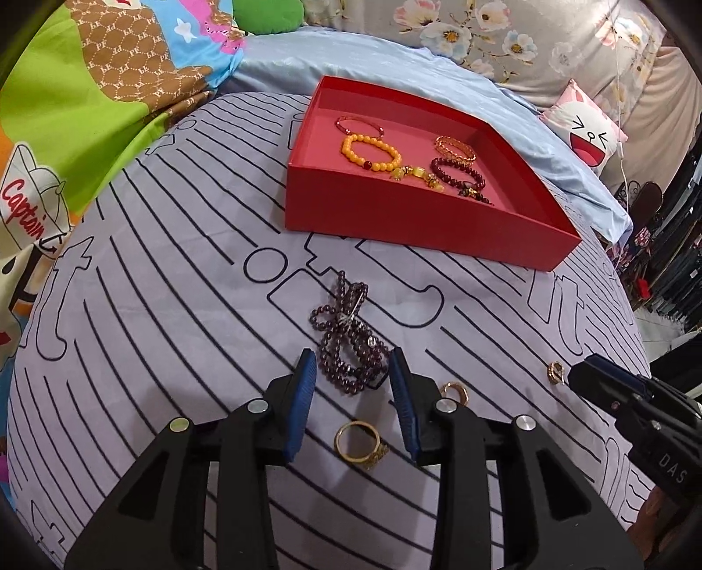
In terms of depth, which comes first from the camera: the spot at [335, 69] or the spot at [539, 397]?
The spot at [539, 397].
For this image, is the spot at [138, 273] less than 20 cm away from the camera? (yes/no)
Yes.
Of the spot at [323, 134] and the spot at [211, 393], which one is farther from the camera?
The spot at [323, 134].
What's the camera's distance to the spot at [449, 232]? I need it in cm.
16.7 cm.
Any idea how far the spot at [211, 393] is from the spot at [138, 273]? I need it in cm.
8.7 cm.
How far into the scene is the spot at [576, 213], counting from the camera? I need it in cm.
33.9 cm.
